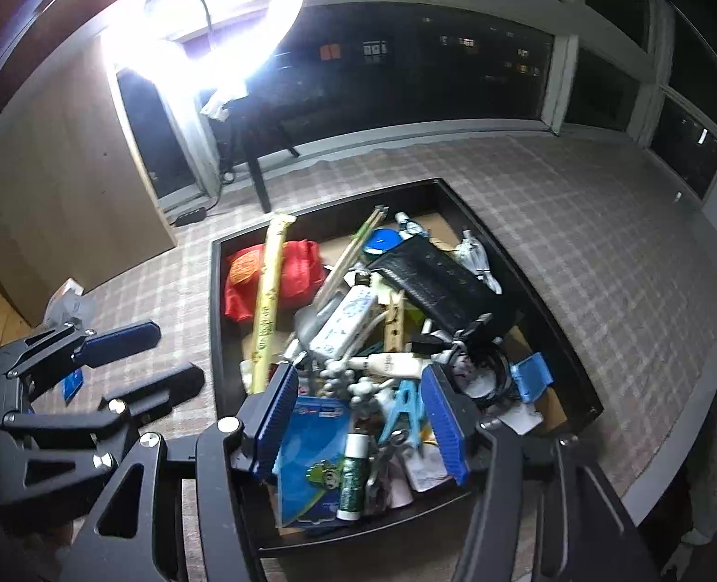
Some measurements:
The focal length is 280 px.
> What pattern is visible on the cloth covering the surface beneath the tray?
The cloth has a checked, plaid-like pattern.
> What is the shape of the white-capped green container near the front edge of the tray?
It is cylindrical.
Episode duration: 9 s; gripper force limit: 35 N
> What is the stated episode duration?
9 s
> How far back from the lens is pixel (x=406, y=312)? Answer in a sentence.
In camera coordinates, pixel (x=406, y=312) has a depth of 24.5 cm.
> Say how much deeper pixel (x=583, y=169) sits than pixel (x=225, y=110). Answer in a sentence.
Behind pixel (x=225, y=110), at a greater camera distance, sits pixel (x=583, y=169), by 11.8 cm.
> Please report the distance between the lens and pixel (x=286, y=360). Answer in a sentence.
The distance from the camera to pixel (x=286, y=360) is 24.4 cm.
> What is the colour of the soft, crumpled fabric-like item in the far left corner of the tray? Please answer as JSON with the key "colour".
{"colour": "red"}
> Work out how far the overfilled black tray at (x=217, y=311) is from the camera's viewpoint. Answer in a sentence.
The z-distance from the camera to the overfilled black tray at (x=217, y=311) is 26.1 cm.
